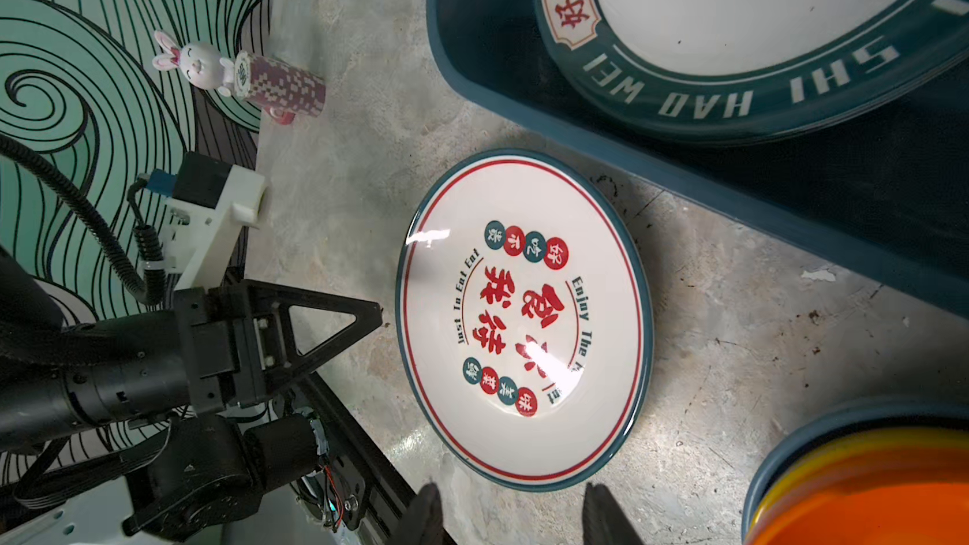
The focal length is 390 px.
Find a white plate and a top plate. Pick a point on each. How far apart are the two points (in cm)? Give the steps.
White plate: pixel (523, 308), depth ≈ 25.6 cm
Top plate: pixel (731, 41), depth ≈ 15.7 cm
Gap across the image ≈ 13.4 cm
Depth gap = 25.6 - 15.7 = 9.9 cm
Straight-line distance = sqrt(gap across the image^2 + depth gap^2) = sqrt(13.4^2 + 9.9^2) = 16.7 cm
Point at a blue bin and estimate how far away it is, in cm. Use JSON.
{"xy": [912, 193], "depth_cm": 14.5}
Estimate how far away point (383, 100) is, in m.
0.339
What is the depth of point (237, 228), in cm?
25.2
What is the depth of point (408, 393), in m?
0.342
